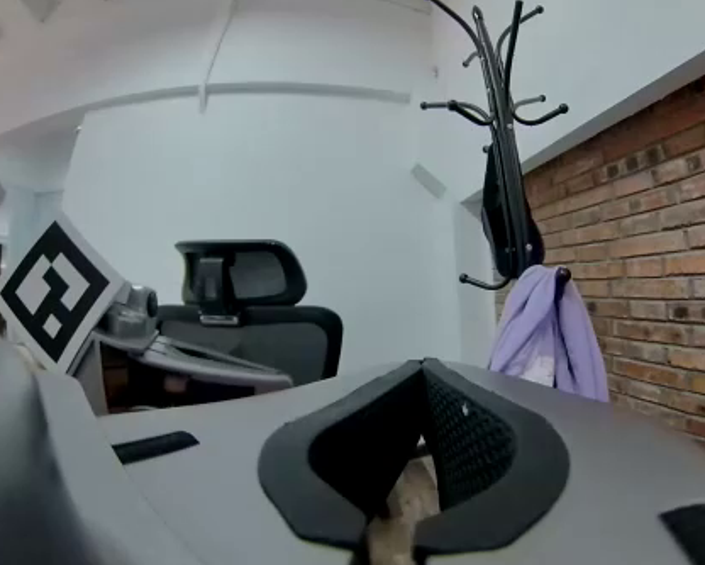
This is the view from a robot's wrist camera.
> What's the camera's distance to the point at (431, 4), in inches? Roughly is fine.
I'd say 45 in.
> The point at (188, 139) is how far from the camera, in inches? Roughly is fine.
50 in, roughly.
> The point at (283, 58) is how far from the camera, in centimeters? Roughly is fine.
Depth: 120 cm.
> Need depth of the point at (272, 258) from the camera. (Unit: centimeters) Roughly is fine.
It's about 61 cm away.
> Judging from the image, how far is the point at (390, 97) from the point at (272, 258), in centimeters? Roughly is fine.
Straight line: 127 cm.
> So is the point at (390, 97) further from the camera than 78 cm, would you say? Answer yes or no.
Yes.
